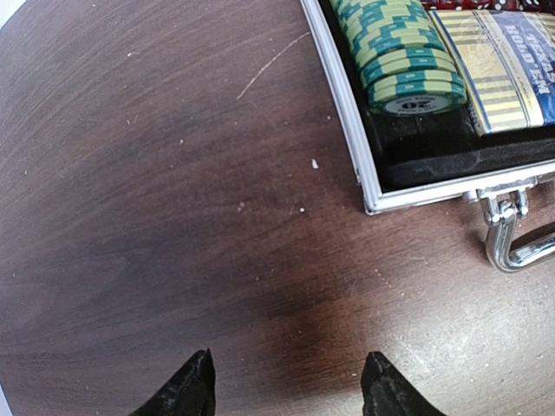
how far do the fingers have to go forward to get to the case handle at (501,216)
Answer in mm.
19 mm more.

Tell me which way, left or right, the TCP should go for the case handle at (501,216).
Right, as far as I can tell.

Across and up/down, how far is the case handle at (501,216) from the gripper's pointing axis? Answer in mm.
Go 80 mm to the right and 50 mm up.

